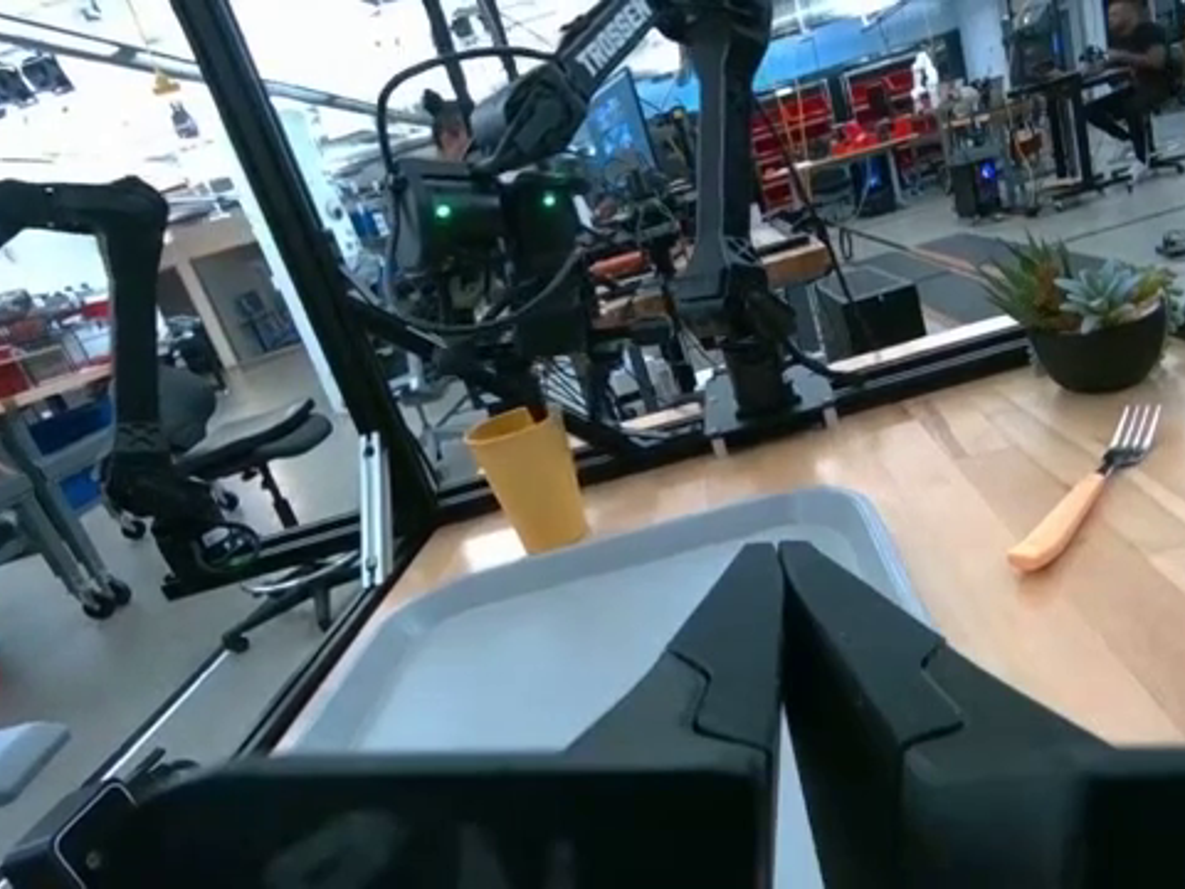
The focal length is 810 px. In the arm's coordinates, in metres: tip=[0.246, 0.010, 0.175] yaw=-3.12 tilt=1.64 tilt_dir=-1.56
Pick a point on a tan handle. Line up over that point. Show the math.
Tan handle: pixel (1035, 554)
Where the gripper would land: below the image
Error right in the image ≈ 0.123 m
Error up in the image ≈ 0.311 m
Image right, in the arm's axes = (cos(yaw), sin(yaw)) = (cos(-3.12), sin(-3.12)) = (-1.000, -0.022)
Image up, in the arm's axes = (-sin(yaw), cos(yaw)) = (0.022, -1.000)
Move = error right · image right + error up · image up = 0.123 · (-1.000, -0.022) + 0.311 · (0.022, -1.000) = (-0.116, -0.314) m
New position = tip + move = (0.246, 0.010) + (-0.116, -0.314) = (0.130, -0.304) m
Length of the move = √((-0.116)² + (-0.314)²) = 0.335 m
Lined up before moving (within 0.02 m)? 0.335 ≥ 0.02, so no
